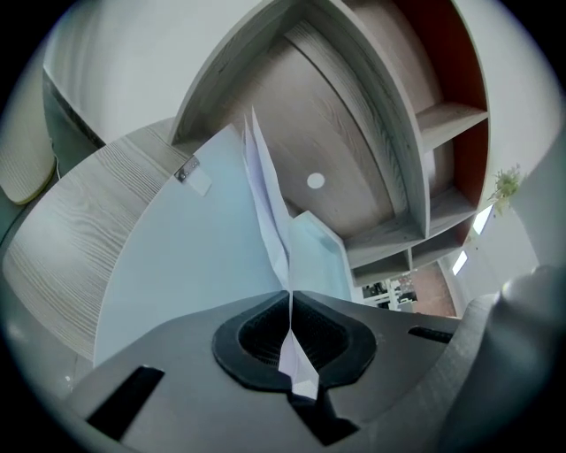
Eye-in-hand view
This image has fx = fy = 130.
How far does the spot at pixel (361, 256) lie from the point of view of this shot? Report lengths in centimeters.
45 centimeters
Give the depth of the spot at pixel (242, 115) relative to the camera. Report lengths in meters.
0.24 meters
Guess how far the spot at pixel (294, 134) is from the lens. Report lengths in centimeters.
27 centimeters
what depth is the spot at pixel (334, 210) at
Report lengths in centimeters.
43 centimeters
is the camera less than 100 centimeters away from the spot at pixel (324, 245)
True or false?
True
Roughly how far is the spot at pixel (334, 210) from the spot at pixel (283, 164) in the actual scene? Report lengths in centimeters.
22 centimeters
